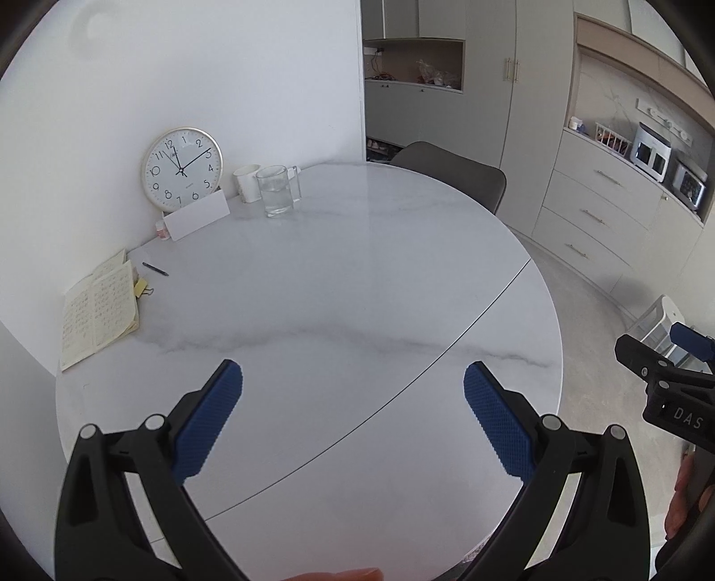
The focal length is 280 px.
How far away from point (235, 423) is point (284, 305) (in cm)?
22.4

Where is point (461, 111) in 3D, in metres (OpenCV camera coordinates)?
(0.821, -1.347, 1.628)

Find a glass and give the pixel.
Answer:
(278,190)

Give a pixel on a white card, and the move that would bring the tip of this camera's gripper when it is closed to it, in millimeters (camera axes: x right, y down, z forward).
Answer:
(199, 219), offset (-429, -237, 542)

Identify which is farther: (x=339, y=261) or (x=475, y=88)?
(x=475, y=88)

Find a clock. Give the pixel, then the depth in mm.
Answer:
(182, 169), 618 mm

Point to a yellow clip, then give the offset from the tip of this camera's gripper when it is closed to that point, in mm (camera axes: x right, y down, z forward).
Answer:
[142,286], offset (-505, -46, 393)

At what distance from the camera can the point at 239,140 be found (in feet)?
2.324

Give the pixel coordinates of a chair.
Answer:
(452, 172)

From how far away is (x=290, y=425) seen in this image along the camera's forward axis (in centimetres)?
33.7

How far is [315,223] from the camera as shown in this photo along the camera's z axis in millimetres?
659

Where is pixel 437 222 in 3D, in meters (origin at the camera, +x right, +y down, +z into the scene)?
(0.213, -0.172, 0.648)

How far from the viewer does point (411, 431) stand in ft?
1.066

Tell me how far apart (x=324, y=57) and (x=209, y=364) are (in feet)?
3.201

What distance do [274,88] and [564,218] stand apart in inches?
74.00

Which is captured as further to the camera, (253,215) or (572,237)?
(572,237)

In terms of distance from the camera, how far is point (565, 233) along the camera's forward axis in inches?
58.23

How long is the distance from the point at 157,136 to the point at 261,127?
1.097ft

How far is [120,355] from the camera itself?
1.325 ft

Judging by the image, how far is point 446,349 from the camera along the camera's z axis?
0.408m

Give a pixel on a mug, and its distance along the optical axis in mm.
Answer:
(247, 183), 725 mm

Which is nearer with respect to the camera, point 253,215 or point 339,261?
point 339,261

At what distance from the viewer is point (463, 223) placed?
0.646 m
